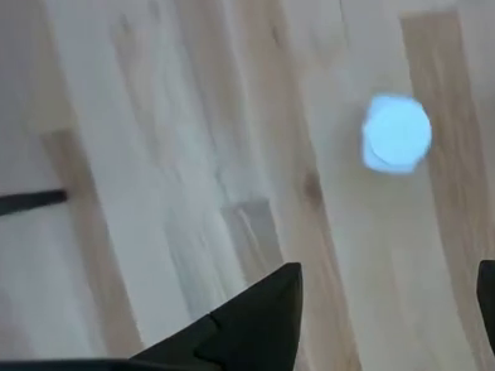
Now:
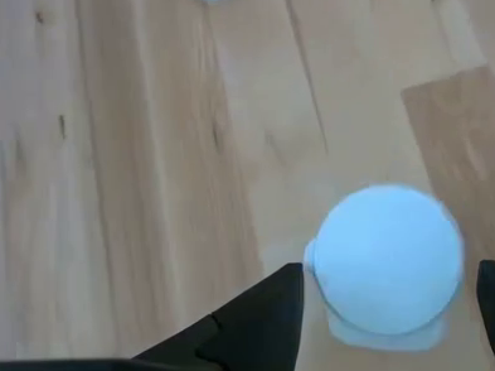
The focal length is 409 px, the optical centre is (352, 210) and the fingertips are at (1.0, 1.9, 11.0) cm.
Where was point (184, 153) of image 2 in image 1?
[253, 43]
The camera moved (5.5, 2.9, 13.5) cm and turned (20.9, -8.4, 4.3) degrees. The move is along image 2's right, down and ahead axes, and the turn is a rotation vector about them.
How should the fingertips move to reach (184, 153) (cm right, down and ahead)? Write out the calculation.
In image 1: (253, 43)
Lens distortion: small
Corrected for the turn = (253, 43) rotated by (-20.9, 8.4, -4.3) degrees = (314, 208)
Disparity in x = 314 - 184 = 130 px
Pixels from centre = 314 - 352 = -38 px
Depth = (focal length * move right - pixels from centre * move ahead) / disparity = (409 * 5.5 - (-38) * 13.5) / 130 = (2249.5 - (-513)) / 130 = 2762.5 / 130 = 21.2 cm
Right of the camera = (x - centre x) * depth / focal length = (184 - 352) * 21.2 / 409 = -8.7 cm
Down from the camera = (y - centre y) * depth / focal length = (153 - 210) * 21.2 / 409 = -3.0 cm
Offset = (right, down, depth) - fingertips = (-8.7, -3.0, 21.2) - (1.0, 1.9, 11.0) = (-9.7, -4.9, 10.2) cm
If I closed now, would that point be between the fingertips? no
